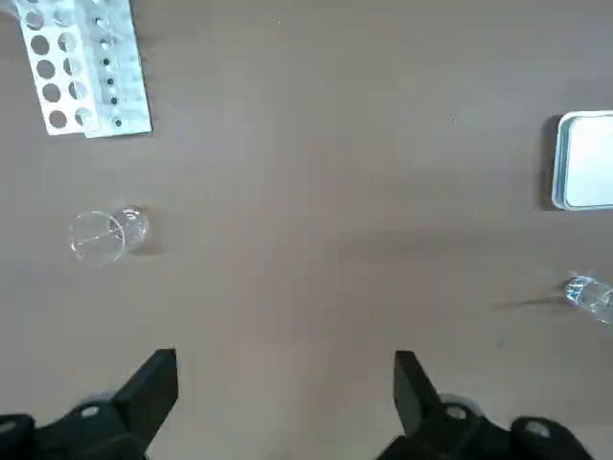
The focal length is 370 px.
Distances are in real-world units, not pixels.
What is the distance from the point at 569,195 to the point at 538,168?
0.061 metres

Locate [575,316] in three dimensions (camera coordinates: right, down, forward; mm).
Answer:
(470, 143, 648)

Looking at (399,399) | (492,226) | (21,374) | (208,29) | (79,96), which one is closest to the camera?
(399,399)

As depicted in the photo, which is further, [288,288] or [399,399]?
[288,288]

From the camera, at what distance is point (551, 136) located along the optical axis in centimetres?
58.6

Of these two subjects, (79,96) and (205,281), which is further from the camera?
(205,281)

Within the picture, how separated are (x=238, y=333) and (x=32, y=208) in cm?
39.6

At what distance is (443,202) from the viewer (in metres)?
0.605

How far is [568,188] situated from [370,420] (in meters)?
0.518

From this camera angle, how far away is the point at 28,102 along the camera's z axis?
22.30 inches

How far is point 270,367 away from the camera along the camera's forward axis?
0.661 metres

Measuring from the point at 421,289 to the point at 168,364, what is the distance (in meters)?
0.561

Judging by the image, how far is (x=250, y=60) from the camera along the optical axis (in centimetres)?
55.8

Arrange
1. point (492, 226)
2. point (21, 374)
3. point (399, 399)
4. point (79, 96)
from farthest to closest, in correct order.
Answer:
point (21, 374)
point (492, 226)
point (79, 96)
point (399, 399)

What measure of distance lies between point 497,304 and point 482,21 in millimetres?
454

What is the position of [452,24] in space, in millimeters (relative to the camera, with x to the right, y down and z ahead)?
(216, -315, 551)

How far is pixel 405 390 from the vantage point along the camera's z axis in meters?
0.120

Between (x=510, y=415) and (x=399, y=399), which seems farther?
(x=510, y=415)

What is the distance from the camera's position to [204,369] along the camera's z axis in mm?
661

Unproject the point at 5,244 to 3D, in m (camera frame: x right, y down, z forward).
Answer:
(-0.503, 0.016, 0.611)

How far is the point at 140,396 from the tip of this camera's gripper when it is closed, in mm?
62

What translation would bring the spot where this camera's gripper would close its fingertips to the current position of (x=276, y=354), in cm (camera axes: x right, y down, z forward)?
(-4.8, 15.9, 50.0)

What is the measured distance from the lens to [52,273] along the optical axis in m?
0.622

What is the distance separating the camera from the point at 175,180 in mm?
593

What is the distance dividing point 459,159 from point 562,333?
36.9cm

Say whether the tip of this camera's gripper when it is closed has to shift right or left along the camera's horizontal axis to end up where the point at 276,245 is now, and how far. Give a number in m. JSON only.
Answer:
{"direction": "left", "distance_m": 0.044}

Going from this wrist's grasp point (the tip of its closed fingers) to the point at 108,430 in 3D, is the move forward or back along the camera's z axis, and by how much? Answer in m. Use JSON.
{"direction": "back", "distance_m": 0.069}
